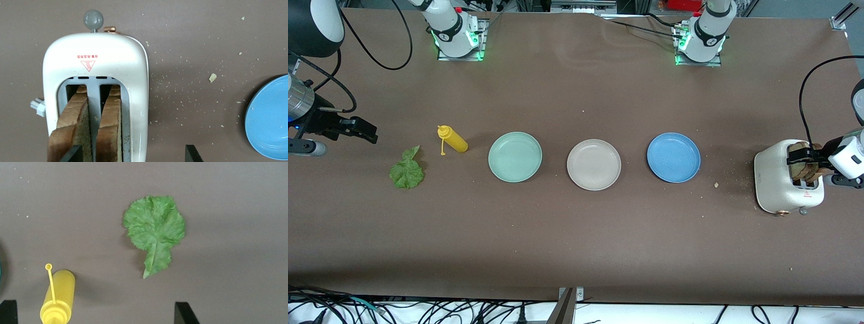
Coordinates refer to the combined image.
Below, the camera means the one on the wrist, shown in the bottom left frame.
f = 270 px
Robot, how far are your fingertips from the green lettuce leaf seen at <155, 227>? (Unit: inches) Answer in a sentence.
From the fingertips, the distance to the green lettuce leaf seen at <155, 227> comes to 14.9 inches.

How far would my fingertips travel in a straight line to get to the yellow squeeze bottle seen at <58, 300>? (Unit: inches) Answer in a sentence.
The gap from the gripper tips to the yellow squeeze bottle seen at <58, 300> is around 10.5 inches.

